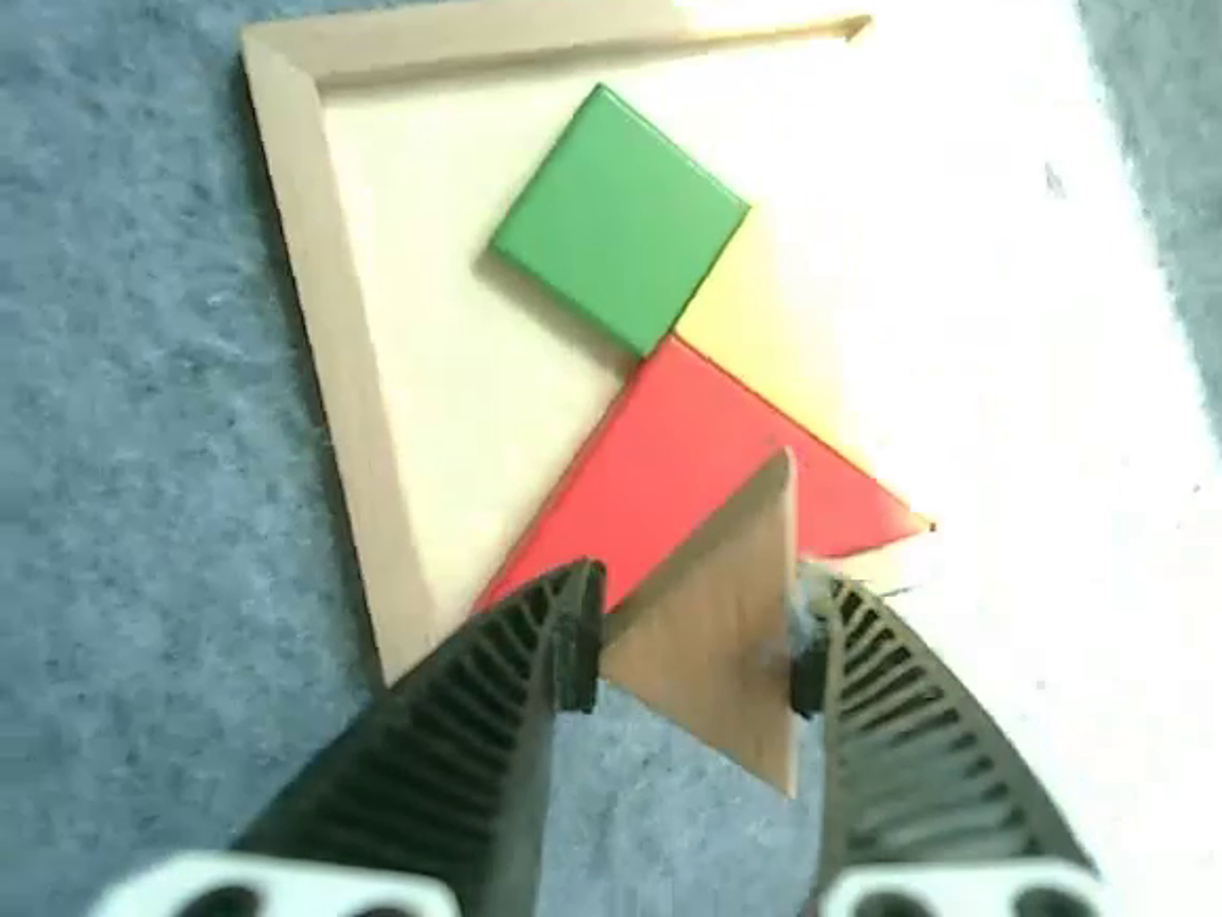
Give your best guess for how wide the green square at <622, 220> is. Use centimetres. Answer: 3.6 centimetres.
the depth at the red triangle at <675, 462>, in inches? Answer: 7.0 inches.
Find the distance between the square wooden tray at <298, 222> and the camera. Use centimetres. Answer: 16.2 centimetres.
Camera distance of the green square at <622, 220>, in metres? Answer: 0.172 metres.
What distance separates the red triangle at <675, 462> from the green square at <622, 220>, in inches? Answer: 1.8 inches.
